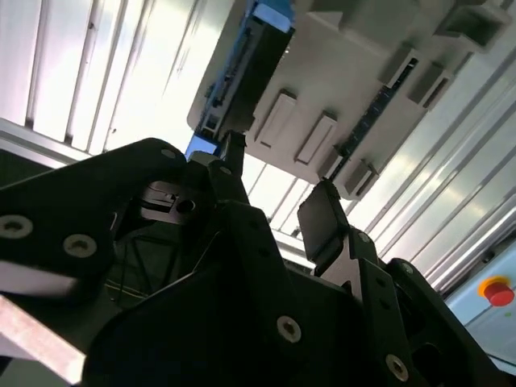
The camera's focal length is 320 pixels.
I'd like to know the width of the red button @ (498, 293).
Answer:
3.1 centimeters.
